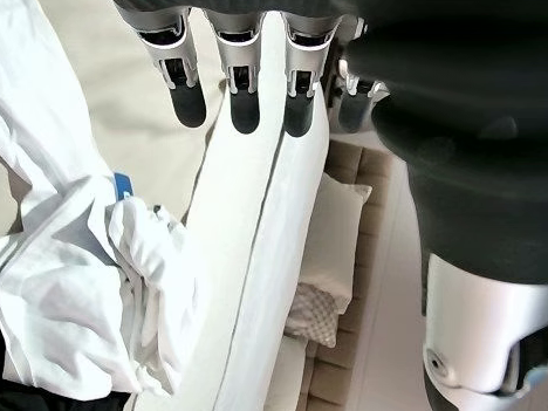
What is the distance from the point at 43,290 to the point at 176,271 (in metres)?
0.128

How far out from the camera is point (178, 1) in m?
0.086

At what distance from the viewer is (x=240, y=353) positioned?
1.016 metres

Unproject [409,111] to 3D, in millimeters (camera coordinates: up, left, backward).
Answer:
(16, -23, -62)

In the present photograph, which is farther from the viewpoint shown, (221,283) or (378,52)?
(221,283)

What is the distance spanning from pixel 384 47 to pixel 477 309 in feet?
0.150

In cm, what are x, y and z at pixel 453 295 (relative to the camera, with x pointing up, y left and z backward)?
(-1.6, -3.1, -6.4)

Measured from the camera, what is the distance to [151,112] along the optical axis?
484 mm

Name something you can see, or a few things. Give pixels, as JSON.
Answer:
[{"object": "white garment", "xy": [69, 289]}]

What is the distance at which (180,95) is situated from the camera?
0.152 m

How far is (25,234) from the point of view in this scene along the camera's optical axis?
13.72 inches

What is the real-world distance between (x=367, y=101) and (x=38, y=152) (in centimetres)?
33.3

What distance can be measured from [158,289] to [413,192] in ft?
1.202

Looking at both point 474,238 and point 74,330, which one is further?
point 74,330

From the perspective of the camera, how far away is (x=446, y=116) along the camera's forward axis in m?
0.057

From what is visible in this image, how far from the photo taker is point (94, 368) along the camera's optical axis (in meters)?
0.356

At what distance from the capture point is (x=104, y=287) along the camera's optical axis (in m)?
0.371

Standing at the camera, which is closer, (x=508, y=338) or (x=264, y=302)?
(x=508, y=338)
